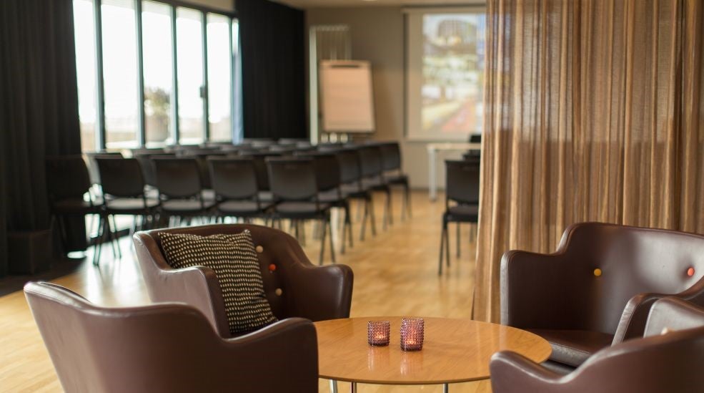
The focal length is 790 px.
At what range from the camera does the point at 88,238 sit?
7969 mm

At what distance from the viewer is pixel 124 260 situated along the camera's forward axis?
7191mm

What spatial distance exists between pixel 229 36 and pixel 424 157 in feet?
12.9

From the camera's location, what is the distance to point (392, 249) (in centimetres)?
763

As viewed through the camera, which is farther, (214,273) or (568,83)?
(568,83)

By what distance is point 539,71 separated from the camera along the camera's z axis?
164 inches

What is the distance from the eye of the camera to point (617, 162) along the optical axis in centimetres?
412

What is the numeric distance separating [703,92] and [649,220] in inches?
27.3

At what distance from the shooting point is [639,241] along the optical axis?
3289 mm

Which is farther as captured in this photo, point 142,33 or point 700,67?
point 142,33

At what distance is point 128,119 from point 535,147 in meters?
6.38

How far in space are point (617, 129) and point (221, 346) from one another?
273cm

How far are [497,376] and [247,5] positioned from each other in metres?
10.6

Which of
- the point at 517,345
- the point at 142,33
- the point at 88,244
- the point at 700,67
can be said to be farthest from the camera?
the point at 142,33

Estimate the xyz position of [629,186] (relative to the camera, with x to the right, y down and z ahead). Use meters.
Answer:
(1.44, -0.05, 4.10)

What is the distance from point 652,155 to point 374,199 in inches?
318

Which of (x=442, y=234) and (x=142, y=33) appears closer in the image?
(x=442, y=234)

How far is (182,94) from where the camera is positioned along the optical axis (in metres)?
10.7

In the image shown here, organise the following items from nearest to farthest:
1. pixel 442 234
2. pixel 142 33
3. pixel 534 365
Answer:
pixel 534 365
pixel 442 234
pixel 142 33

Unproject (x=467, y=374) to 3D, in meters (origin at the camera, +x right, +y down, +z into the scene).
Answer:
(0.35, 0.53, 2.37)

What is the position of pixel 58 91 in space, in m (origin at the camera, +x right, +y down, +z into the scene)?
(-2.74, -0.97, 7.38)

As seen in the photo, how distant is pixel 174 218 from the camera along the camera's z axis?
830 cm

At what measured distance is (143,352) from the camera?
6.57ft
